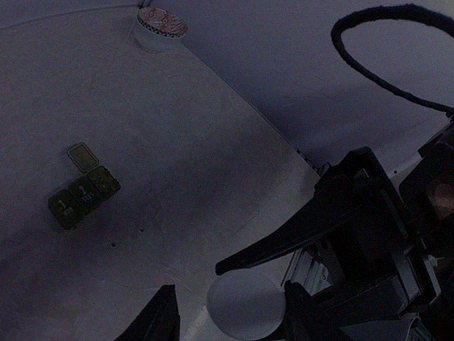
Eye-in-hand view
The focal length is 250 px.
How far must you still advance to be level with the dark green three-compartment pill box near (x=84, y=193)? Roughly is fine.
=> Approx. 15 cm.
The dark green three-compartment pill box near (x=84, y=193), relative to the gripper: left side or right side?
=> Left.
